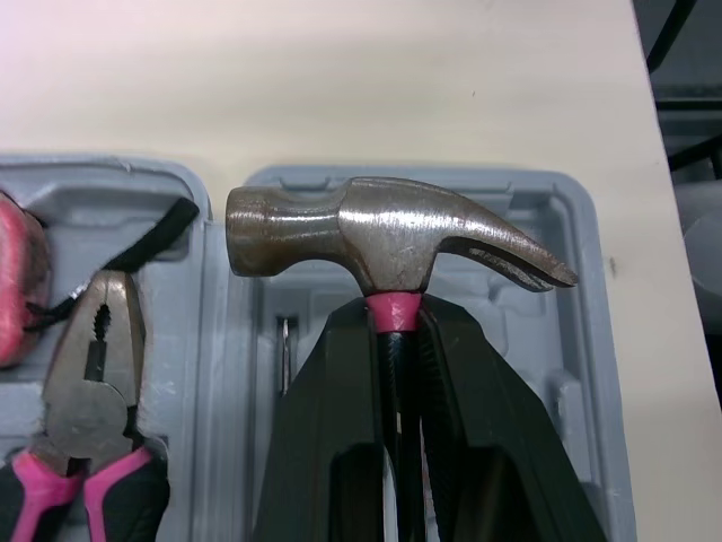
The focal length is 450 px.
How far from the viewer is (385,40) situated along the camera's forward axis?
183 mm

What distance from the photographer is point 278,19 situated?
0.600ft

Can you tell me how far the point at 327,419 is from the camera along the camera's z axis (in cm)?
6.1

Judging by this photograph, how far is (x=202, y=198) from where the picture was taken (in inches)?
5.79

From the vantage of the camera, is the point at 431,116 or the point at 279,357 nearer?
the point at 279,357

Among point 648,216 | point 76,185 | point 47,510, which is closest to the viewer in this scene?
point 47,510

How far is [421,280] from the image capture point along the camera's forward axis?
0.303 feet

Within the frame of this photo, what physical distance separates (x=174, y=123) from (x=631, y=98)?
0.603 feet

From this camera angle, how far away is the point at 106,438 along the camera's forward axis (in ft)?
0.430

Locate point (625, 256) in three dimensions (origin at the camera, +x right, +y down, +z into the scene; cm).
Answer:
(9.9, -0.6, 16.6)

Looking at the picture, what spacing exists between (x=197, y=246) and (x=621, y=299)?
151 mm

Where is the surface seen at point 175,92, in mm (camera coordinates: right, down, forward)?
(-73, -70, 173)

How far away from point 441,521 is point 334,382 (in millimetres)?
31

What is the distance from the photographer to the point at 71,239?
148 mm

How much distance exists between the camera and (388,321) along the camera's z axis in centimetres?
9.0

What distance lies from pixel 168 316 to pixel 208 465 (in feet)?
0.153

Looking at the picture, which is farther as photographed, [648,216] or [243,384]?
[648,216]

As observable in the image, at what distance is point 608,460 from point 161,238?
6.05 inches

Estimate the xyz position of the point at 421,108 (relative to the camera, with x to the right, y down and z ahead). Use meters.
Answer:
(0.023, -0.065, 0.176)

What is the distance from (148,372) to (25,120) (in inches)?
4.45

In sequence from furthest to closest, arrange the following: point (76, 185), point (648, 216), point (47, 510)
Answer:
point (648, 216)
point (76, 185)
point (47, 510)

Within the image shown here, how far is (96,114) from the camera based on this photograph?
169 mm

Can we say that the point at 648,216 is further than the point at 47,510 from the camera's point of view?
Yes
